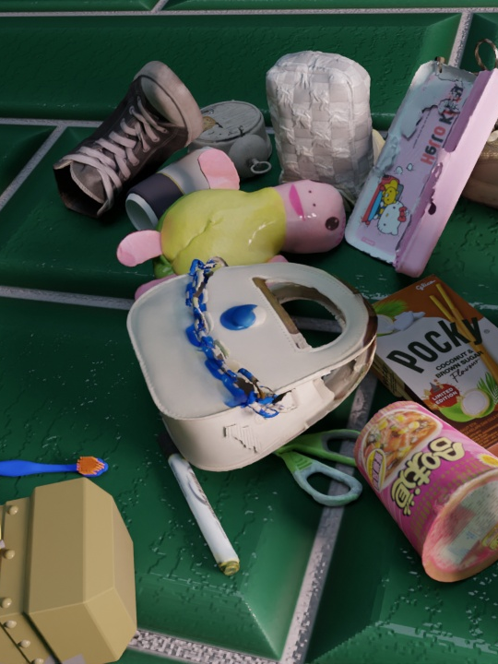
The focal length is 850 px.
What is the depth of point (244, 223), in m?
0.805
